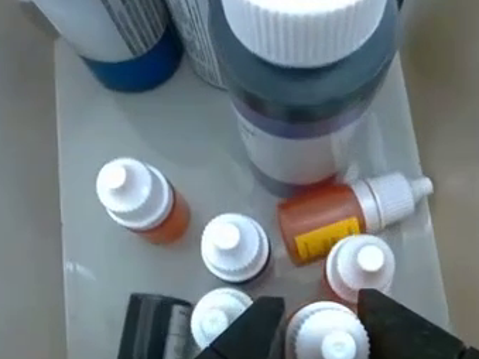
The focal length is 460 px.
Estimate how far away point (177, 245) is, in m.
0.152
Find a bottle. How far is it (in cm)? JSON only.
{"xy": [342, 211], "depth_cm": 13.7}
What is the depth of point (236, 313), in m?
0.121
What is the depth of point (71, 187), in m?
0.157
